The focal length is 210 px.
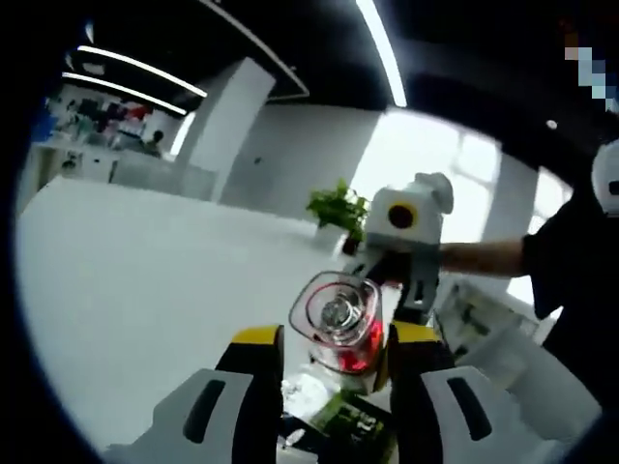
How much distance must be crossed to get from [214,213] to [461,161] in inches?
100.03

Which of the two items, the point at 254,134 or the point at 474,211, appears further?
the point at 254,134

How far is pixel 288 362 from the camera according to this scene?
227mm

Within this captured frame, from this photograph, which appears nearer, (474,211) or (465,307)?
(465,307)

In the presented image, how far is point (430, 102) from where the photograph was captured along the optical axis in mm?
2016

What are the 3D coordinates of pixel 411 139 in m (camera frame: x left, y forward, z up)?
(-1.025, 2.217, 1.237)

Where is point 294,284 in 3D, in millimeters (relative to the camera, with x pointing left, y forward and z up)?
(85, 481, -111)

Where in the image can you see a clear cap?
(337,314)

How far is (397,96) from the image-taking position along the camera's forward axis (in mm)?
1900

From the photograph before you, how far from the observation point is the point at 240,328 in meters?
0.254

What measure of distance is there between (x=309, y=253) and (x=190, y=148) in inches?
90.57

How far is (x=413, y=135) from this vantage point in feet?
7.234

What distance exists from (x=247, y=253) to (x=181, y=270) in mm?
239

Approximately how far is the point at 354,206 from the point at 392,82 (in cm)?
174.4

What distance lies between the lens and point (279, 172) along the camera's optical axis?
2778 mm

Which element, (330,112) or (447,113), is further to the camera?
(330,112)

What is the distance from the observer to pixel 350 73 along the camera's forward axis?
2.154 m

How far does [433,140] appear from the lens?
83.03 inches

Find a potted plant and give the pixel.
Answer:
(334, 207)
